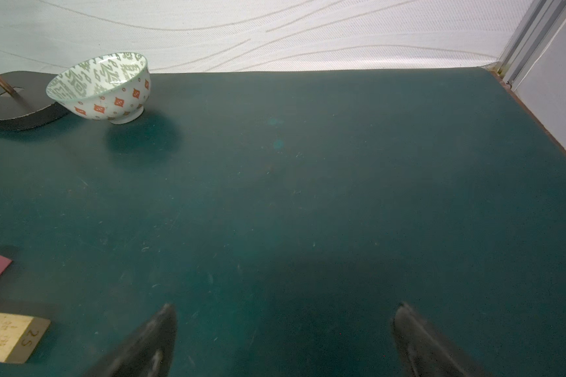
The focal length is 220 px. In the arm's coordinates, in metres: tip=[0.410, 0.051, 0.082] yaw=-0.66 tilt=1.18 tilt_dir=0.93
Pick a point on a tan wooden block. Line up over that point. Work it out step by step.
Tan wooden block: pixel (18, 330)
Where the gripper would land: (285, 348)
Error right in the image ≈ -0.182 m
Error up in the image ≈ 0.008 m
Image right, in the arm's axes = (cos(yaw), sin(yaw)) = (cos(-0.66), sin(-0.66)) = (0.790, -0.613)
Image up, in the arm's axes = (-sin(yaw), cos(yaw)) = (0.613, 0.790)
Move = error right * image right + error up * image up = -0.182 * (0.790, -0.613) + 0.008 * (0.613, 0.790) = (-0.139, 0.118) m
Goal = tip + move = (0.410, 0.051) + (-0.139, 0.118) = (0.271, 0.169) m
Length of the move = sqrt((-0.139)^2 + 0.118^2) = 0.182 m
Lined up before the move (within 0.02 m)? 0.182 >= 0.02, so no
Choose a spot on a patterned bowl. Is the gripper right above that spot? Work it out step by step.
Patterned bowl: pixel (99, 75)
Where the gripper would land: (285, 348)
Error right in the image ≈ -0.273 m
Error up in the image ≈ 0.316 m
Image right, in the arm's axes = (cos(yaw), sin(yaw)) = (cos(-0.66), sin(-0.66)) = (0.790, -0.613)
Image up, in the arm's axes = (-sin(yaw), cos(yaw)) = (0.613, 0.790)
Move = error right * image right + error up * image up = -0.273 * (0.790, -0.613) + 0.316 * (0.613, 0.790) = (-0.022, 0.417) m
Goal = tip + move = (0.410, 0.051) + (-0.022, 0.417) = (0.388, 0.468) m
Length of the move = sqrt((-0.022)^2 + 0.417^2) = 0.418 m
Lined up (within 0.02 m)? 0.418 >= 0.02, so no
